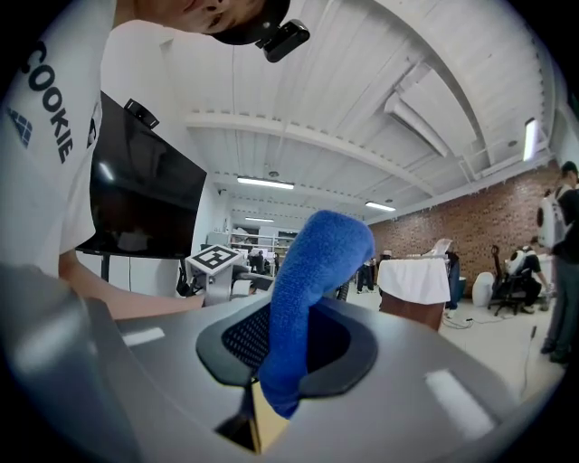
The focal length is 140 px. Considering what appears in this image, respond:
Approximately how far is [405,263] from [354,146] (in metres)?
2.037

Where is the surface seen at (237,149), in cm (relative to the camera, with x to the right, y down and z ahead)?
(-96.3, -143.9, 220.9)

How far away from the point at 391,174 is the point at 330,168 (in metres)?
1.372

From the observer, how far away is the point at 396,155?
1.936 metres

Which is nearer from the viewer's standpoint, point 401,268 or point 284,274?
point 284,274

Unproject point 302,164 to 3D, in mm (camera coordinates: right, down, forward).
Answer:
(247, -1275, 2560)

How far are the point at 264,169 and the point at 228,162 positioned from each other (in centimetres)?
79.2

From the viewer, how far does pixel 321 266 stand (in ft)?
0.280

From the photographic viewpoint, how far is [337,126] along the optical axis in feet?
5.365

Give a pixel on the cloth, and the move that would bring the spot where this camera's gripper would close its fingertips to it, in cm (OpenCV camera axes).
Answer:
[311, 280], offset (2.1, -1.9, -2.3)

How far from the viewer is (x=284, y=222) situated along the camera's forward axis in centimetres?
476.1

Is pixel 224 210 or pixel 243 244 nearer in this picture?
pixel 224 210

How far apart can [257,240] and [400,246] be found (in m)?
4.635

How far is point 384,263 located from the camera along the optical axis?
75.6 centimetres

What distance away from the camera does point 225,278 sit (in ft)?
0.507

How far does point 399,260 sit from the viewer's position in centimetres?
66.6

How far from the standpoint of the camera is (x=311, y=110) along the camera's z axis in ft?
4.730

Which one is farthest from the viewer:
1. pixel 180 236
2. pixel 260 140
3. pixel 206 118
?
pixel 260 140
